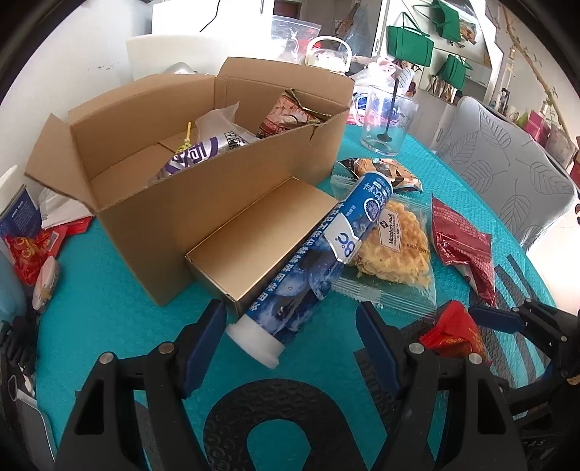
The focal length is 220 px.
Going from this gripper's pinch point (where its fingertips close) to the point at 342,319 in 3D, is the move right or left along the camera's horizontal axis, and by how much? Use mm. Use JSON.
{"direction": "right", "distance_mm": 36}

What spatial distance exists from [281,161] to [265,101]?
0.173 metres

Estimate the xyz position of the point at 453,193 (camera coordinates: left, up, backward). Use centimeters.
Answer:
(-26.9, 8.5, -28.4)

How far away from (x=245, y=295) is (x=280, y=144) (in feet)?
0.292

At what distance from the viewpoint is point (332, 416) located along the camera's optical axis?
0.097m

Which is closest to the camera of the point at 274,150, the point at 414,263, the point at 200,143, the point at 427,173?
the point at 274,150

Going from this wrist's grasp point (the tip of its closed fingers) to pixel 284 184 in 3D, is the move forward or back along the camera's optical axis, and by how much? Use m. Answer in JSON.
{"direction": "forward", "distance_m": 0.029}

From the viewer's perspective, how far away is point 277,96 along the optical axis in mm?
233

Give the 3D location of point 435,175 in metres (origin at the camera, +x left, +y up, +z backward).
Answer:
(-0.255, 0.120, -0.312)

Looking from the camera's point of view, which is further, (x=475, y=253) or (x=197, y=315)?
(x=475, y=253)

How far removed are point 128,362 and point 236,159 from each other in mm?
107

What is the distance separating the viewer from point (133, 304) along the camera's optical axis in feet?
0.410

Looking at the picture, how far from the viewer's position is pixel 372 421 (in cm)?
9.4

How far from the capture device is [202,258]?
0.379 ft

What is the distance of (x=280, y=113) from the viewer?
0.649 ft

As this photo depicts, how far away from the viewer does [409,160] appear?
1.081 feet

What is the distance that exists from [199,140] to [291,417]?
0.287 meters

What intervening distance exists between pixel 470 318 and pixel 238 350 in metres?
0.158

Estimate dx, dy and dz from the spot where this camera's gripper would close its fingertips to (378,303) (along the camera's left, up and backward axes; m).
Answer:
(-0.063, -0.006, -0.012)

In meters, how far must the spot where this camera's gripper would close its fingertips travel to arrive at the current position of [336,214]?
0.061

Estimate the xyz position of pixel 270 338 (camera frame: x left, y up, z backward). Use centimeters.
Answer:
(0.8, -4.3, -9.7)

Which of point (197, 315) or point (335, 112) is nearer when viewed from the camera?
point (197, 315)

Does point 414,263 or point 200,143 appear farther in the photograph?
point 200,143

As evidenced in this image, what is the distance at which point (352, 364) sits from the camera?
0.389ft

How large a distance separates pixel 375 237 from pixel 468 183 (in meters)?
0.527

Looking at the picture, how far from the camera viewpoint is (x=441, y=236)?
175 millimetres

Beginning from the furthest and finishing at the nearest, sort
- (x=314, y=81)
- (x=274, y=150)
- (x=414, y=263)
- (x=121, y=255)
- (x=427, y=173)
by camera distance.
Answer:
(x=427, y=173)
(x=314, y=81)
(x=414, y=263)
(x=274, y=150)
(x=121, y=255)
